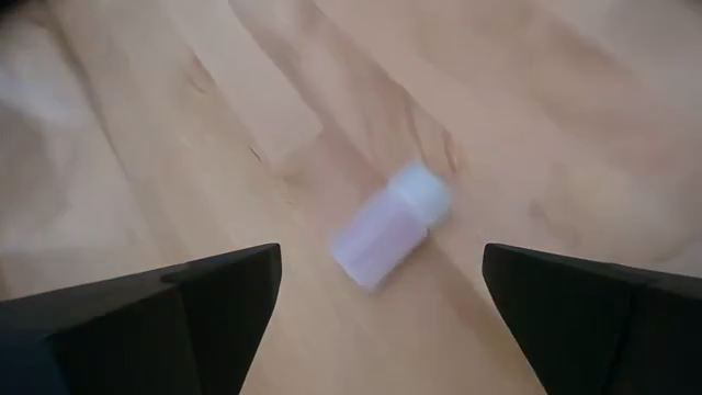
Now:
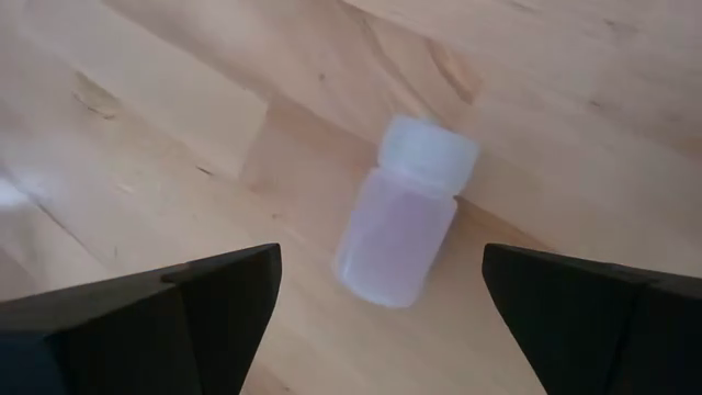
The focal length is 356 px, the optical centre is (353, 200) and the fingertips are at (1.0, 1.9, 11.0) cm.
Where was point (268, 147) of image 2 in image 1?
[309, 155]
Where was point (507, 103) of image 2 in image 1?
[478, 182]
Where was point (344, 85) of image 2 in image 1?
[381, 135]
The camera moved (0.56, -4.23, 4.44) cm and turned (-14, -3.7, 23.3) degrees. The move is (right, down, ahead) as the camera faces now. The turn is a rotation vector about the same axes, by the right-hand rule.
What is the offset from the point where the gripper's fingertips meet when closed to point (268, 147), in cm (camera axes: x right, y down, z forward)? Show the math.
Same point in image 1: (309, 155)
Lens distortion: small
With the camera's turn undone = (309, 155) rotated by (14, 3.7, -23.3) degrees = (297, 83)
Disparity in y = 83 - 147 = -64 px
Pixels from centre = 83 - 200 = -117 px
Depth = (focal length × move down - pixels from centre × move ahead) / disparity = (356 × (-4.23) - (-117) × 4.44) / (-64) = (-1505.88 - (-519.48)) / (-64) = -986.4 / (-64) = 15.4 cm
Right of the camera = (x - centre x) × depth / focal length = (268 - 353) × 15.4 / 356 = -3.7 cm
Down from the camera = (y - centre y) × depth / focal length = (147 - 200) × 15.4 / 356 = -2.3 cm
Offset = (right, down, depth) - fingertips = (-3.7, -2.3, 15.4) - (1.0, 1.9, 11.0) = (-4.7, -4.2, 4.4) cm
Would closing now pinch that exact spot? no
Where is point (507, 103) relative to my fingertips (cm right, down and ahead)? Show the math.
Same point in image 1: (478, 182)
Lens distortion: small
With the camera's turn undone = (478, 182) rotated by (14, 3.7, -23.3) degrees = (475, 34)
Disparity in y = 34 - 103 = -69 px
Pixels from centre = 34 - 200 = -166 px
Depth = (focal length × move down - pixels from centre × move ahead) / disparity = (356 × (-4.23) - (-166) × 4.44) / (-69) = (-1505.88 - (-737.04)) / (-69) = -768.84 / (-69) = 11.1 cm
Right of the camera = (x - centre x) × depth / focal length = (507 - 353) × 11.1 / 356 = 4.8 cm
Down from the camera = (y - centre y) × depth / focal length = (103 - 200) × 11.1 / 356 = -3.0 cm
Offset = (right, down, depth) - fingertips = (4.8, -3.0, 11.1) - (1.0, 1.9, 11.0) = (3.8, -4.9, 0.1) cm
Would closing now pinch that exact spot? no
